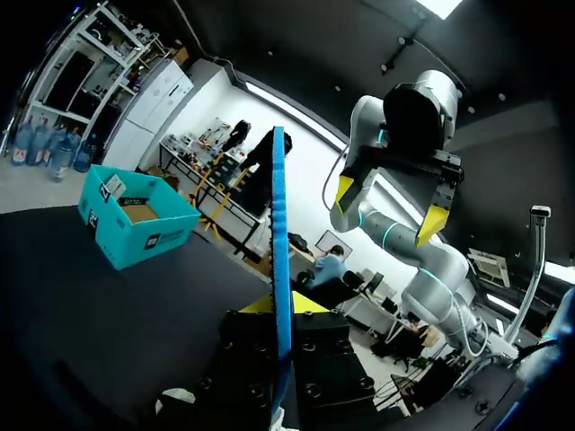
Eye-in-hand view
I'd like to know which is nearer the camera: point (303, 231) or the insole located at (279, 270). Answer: The insole located at (279, 270).
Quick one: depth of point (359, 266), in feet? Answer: 10.8 ft.
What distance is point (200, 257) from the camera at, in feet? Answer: 2.4 ft.
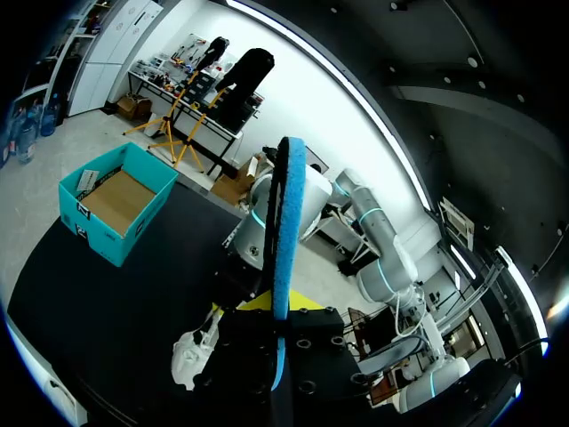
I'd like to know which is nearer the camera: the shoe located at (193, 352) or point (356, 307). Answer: The shoe located at (193, 352).
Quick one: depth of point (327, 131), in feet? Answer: 9.5 ft.
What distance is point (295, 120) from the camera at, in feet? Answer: 9.1 ft.
